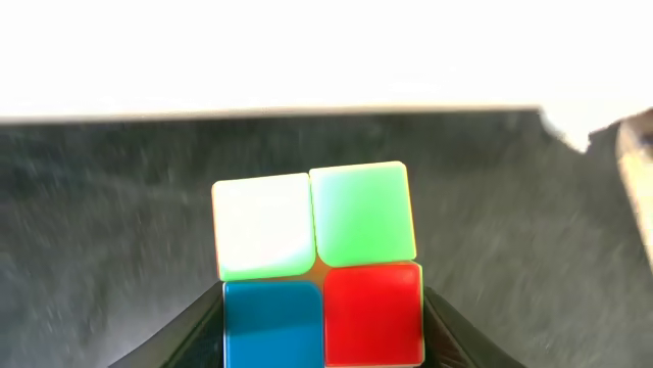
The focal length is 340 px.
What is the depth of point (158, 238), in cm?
22.9
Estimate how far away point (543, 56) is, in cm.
21.6
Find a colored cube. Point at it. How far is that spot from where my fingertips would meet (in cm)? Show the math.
Where the fingertips would meet: pixel (325, 290), depth: about 9.9 cm
Colored cube: pixel (372, 292), depth: about 7.8 cm
Forward = object depth - fingertip depth = 7.8 - 9.9 = -2.1 cm
Right of the fingertips: about 1.1 cm
Down from the fingertips: about -0.6 cm
Total distance = sqrt(forward^2 + right^2 + down^2) = sqrt((-2.1)^2 + 1.1^2 + (-0.6)^2) = 2.4 cm
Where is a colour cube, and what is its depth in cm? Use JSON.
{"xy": [311, 317], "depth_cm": 7.8}
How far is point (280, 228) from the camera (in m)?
0.080
